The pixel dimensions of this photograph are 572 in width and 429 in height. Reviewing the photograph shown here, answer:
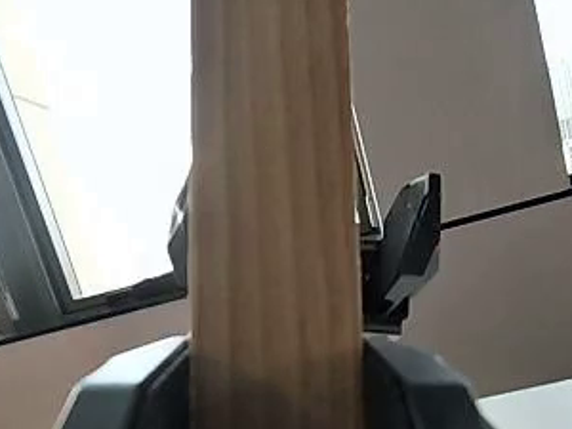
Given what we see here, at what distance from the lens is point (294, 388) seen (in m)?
0.094

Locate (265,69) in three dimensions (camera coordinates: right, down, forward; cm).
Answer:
(-0.4, -2.6, 11.3)

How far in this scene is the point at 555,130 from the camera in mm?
1466

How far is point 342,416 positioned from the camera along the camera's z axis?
3.66 inches

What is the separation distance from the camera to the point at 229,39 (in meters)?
0.115

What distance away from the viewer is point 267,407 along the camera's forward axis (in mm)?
93

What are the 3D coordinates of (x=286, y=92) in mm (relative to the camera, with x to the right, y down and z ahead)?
(0, -22, 112)

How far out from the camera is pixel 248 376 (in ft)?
0.312

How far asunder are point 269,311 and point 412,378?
0.031 m

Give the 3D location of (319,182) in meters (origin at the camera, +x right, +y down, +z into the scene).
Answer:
(0.006, -0.006, 0.107)

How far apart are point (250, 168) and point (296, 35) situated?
0.028 m

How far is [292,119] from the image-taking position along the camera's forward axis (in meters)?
0.110

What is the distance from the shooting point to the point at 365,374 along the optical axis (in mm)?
95

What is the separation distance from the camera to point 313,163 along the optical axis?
10.8 centimetres
